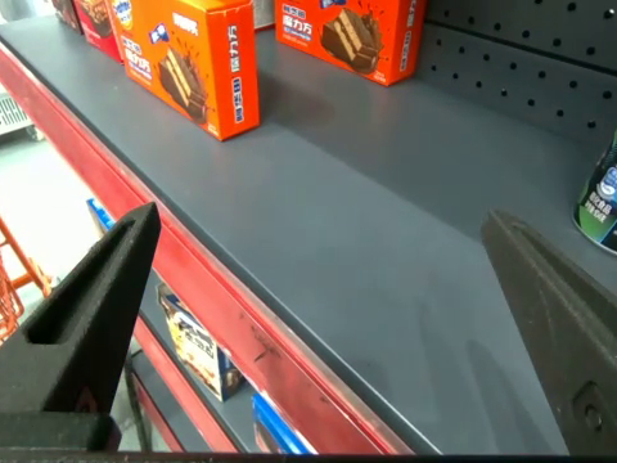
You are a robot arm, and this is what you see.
The distance between the lens and the spot at pixel 175,77 is 342 mm.
Of the spot at pixel 280,68 and the spot at pixel 591,313, the shallower in depth is the spot at pixel 591,313.
The distance from the camera to the spot at pixel 316,256 is 257 mm.
The camera is separated from the spot at pixel 417,134 by 358 mm.
The straight-line distance between the spot at pixel 280,68 and the spot at pixel 175,77 is 136 mm.
From the viewpoint of this photo, the spot at pixel 233,100 is 320 mm away.
